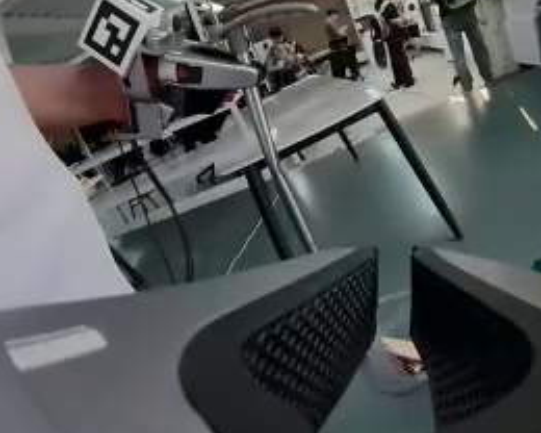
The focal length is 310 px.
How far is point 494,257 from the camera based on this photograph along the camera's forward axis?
1.037 m

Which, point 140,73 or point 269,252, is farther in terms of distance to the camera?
point 269,252

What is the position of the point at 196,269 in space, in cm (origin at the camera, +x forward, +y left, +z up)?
(214.0, 45.5, -33.0)

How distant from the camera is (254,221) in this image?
228.3 centimetres

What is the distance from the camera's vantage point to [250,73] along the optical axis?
31.7 cm

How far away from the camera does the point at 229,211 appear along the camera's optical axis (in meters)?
2.621

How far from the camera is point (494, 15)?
2.107 metres

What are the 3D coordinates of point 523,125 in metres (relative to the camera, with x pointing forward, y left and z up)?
(1.487, -1.553, 0.477)

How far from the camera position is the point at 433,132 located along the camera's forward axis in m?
2.061

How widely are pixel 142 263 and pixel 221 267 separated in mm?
881

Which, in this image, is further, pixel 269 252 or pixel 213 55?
pixel 269 252

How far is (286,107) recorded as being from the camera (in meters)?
1.456

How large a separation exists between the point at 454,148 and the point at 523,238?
3.115 feet

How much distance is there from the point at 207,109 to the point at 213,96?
0.020 meters

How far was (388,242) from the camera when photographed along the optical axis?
4.798 feet

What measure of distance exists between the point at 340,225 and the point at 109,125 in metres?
1.515

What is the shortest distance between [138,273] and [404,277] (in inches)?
68.30

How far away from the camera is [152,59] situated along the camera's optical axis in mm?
309

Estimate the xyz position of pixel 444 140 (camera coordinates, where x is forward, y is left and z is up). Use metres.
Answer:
(1.894, -1.165, 0.472)

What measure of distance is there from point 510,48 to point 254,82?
3.305 metres
